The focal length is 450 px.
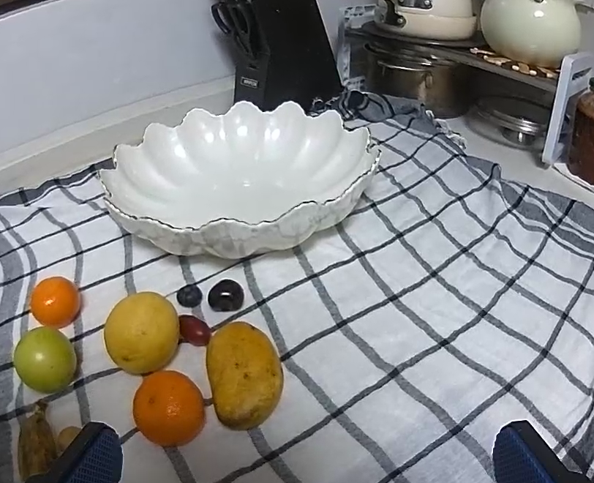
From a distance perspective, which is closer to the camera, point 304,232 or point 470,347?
point 470,347

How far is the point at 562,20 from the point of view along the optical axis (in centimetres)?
50.8

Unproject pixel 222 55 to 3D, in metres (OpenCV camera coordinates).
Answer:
(-0.122, -0.307, 0.691)

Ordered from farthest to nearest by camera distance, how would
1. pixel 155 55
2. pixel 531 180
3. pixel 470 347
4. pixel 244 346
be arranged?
pixel 155 55 → pixel 531 180 → pixel 470 347 → pixel 244 346

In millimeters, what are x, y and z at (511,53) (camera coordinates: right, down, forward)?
(311, -285, 574)

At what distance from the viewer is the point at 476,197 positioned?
0.496 metres

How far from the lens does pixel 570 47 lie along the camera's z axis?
0.529 meters

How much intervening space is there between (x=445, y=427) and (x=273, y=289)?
18.2 centimetres

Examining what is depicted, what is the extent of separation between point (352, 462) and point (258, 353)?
3.62 inches

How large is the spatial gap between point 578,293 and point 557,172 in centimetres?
28.5

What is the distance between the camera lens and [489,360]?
1.023 ft

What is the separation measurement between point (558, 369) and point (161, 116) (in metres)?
0.625

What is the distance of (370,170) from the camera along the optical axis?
41.9 centimetres

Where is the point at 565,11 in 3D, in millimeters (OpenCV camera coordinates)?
(378, -344, 505)

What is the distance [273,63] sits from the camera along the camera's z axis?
61.7 cm

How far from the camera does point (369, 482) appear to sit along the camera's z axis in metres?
0.254

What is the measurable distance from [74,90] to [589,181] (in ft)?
2.435

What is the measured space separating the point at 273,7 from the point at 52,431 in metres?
0.567

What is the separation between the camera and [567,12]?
50.6 centimetres

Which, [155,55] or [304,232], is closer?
[304,232]

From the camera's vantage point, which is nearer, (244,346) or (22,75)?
(244,346)

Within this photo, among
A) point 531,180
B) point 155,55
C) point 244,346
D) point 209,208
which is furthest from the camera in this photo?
point 155,55

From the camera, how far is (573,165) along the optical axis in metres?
0.561
